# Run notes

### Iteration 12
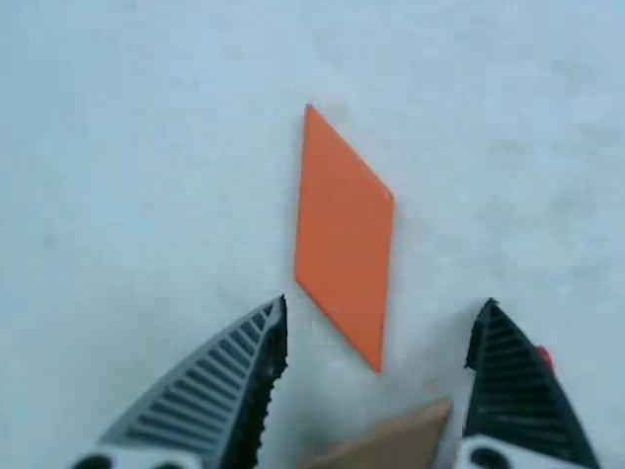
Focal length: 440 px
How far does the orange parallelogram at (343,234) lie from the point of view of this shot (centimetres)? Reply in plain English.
Estimated at 12.5 cm.
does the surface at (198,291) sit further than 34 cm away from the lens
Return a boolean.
false
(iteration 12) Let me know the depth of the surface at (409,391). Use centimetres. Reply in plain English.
I'd say 12.4 cm.
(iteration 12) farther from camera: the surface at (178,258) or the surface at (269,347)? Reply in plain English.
The surface at (178,258) is the farther one.

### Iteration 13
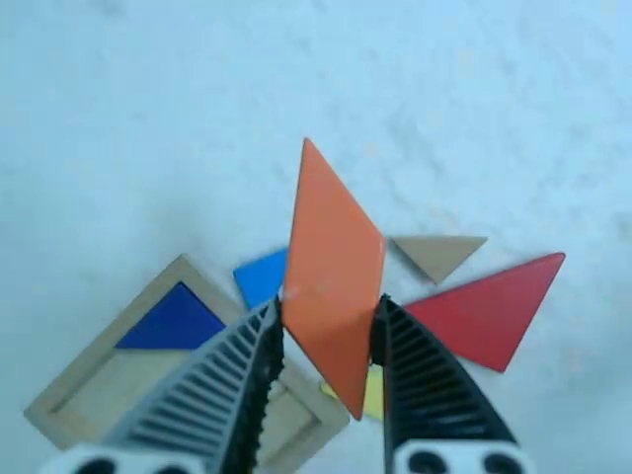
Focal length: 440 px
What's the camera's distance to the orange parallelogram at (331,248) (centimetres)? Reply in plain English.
Depth: 11.8 cm.
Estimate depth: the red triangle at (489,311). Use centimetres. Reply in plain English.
The camera is 22.2 cm from the red triangle at (489,311).
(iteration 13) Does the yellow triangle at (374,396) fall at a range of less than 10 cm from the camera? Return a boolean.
false

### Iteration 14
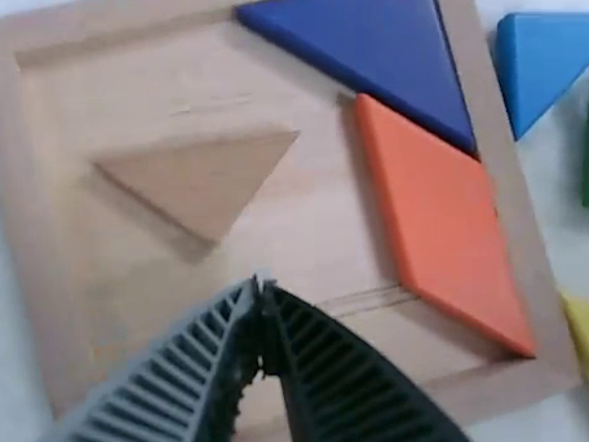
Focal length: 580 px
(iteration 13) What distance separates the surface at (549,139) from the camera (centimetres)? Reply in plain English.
Somewhere near 22.1 cm.

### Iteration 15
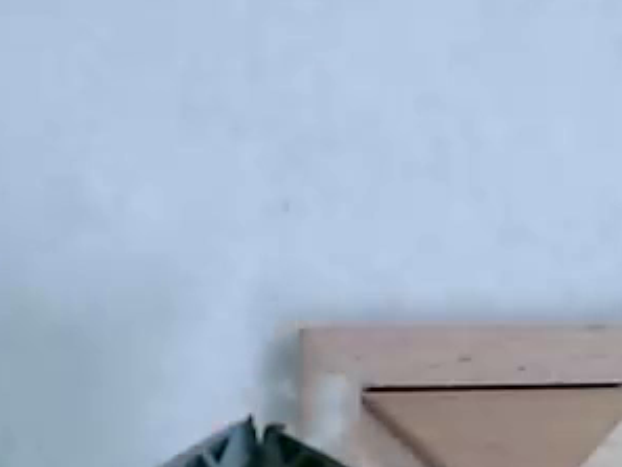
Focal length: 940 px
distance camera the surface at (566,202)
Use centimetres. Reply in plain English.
Roughly 17.3 cm.
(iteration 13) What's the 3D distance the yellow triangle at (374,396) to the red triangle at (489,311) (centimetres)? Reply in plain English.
My estimate is 7.2 cm.
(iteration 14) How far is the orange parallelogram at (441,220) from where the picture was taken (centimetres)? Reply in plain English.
Maybe 14.0 cm.
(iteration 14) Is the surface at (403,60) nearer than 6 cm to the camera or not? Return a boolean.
false
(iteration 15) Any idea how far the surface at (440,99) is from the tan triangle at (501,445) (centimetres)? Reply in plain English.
~6.3 cm
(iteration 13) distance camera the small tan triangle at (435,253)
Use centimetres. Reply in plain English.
Close to 21.9 cm.
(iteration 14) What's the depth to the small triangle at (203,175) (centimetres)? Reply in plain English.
About 14.1 cm from the camera.
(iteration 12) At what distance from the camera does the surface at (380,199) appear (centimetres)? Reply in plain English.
It's roughly 12.3 cm from the lens.
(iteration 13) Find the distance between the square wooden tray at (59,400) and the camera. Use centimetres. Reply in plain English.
Approximately 22.8 cm.
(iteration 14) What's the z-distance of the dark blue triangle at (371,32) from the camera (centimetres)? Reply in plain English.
Estimated at 14.0 cm.
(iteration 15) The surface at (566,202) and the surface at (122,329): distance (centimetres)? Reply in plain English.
It's about 8.3 cm.
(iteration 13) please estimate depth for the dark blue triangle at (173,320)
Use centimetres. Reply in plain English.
I'd estimate 22.3 cm.
